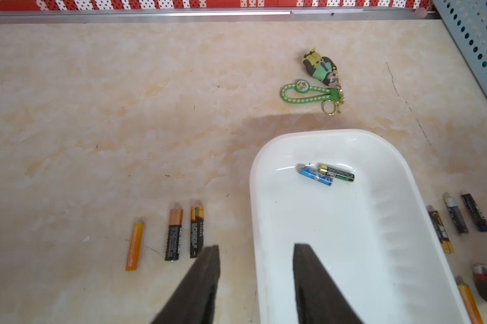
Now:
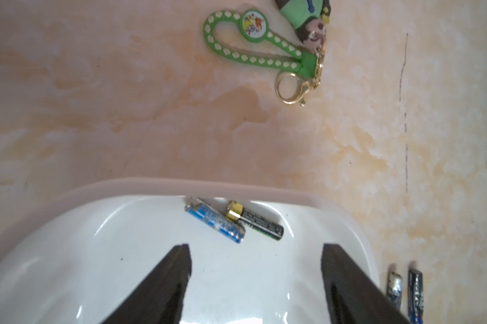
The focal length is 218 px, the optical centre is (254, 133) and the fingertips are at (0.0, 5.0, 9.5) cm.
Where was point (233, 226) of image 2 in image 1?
[325, 175]
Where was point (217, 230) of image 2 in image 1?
[317, 180]
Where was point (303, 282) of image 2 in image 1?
[376, 202]
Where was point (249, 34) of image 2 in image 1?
[301, 90]
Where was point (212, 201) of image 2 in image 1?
[310, 166]
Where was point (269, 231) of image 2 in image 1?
[346, 176]
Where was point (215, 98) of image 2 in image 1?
[295, 122]
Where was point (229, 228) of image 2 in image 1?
[323, 177]
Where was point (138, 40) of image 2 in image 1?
[256, 108]
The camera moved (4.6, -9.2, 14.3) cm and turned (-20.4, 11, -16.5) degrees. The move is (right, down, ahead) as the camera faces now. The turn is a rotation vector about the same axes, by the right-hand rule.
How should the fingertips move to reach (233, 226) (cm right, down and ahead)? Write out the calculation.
Same point in image 1: (325, 175)
Lens distortion: small
With the camera's turn undone = (325, 175) rotated by (20.4, -11, 16.5) degrees = (277, 109)
Parallax in y = 109 - 226 = -117 px
Pixels from centre = 109 - 133 = -24 px
Depth = (focal length × move down - pixels from centre × move ahead) / parallax = (218 × (-9.2) - (-24) × 14.3) / (-117) = (-2005.6 - (-343.2)) / (-117) = -1662.4 / (-117) = 14.2 cm
Right of the camera ≈ -1.4 cm
Down from the camera ≈ 5.7 cm
From the fingertips = (right, down, depth) - fingertips = (-1.4, 5.7, 14.2) - (0.0, 5.0, 9.5) = (-1.4, 0.7, 4.7) cm
Is that point where the fingertips would close? no
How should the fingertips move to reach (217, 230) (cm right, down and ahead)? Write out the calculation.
Same point in image 1: (317, 180)
Lens distortion: small
With the camera's turn undone = (317, 180) rotated by (20.4, -11, 16.5) degrees = (269, 111)
Parallax in y = 111 - 230 = -119 px
Pixels from centre = 111 - 133 = -22 px
Depth = (focal length × move down - pixels from centre × move ahead) / parallax = (218 × (-9.2) - (-22) × 14.3) / (-119) = (-2005.6 - (-314.6)) / (-119) = -1691 / (-119) = 14.2 cm
Right of the camera ≈ -2.5 cm
Down from the camera ≈ 6.0 cm
From the fingertips = (right, down, depth) - fingertips = (-2.5, 6.0, 14.2) - (0.0, 5.0, 9.5) = (-2.5, 1.0, 4.7) cm
Is that point where the fingertips would close? no
